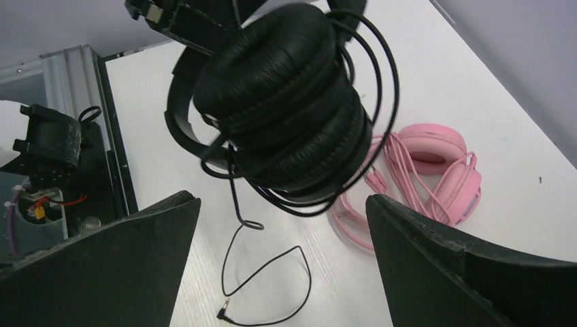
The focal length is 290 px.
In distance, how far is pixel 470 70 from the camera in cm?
57.4

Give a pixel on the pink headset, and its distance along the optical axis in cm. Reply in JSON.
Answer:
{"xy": [435, 170], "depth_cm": 45.6}

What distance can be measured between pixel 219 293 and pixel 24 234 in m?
0.308

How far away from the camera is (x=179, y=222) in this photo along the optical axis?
0.414 feet

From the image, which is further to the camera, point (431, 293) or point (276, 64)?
point (276, 64)

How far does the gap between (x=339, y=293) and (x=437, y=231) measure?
358 millimetres

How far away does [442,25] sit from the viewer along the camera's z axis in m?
0.620

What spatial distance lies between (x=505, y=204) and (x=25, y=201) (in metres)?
0.753

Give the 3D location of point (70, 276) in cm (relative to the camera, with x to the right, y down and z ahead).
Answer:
(-4.6, 2.5, 6.2)

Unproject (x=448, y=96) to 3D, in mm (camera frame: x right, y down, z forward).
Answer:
(306, -124, 548)

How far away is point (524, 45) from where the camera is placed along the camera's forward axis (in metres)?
0.526

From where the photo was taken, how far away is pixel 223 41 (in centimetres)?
22.5

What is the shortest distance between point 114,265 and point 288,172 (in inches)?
2.81

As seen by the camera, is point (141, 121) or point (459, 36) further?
point (459, 36)

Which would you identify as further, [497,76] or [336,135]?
[497,76]

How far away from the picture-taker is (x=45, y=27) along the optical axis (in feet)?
1.740

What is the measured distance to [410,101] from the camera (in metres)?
0.543

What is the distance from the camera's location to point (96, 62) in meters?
0.571
